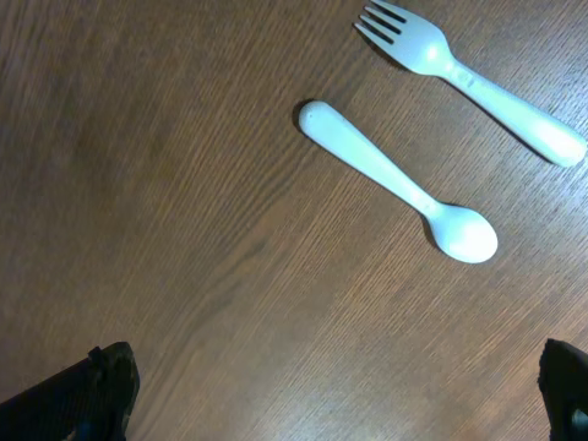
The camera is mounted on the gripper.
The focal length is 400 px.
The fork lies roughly 7.3 in from the fingertips.
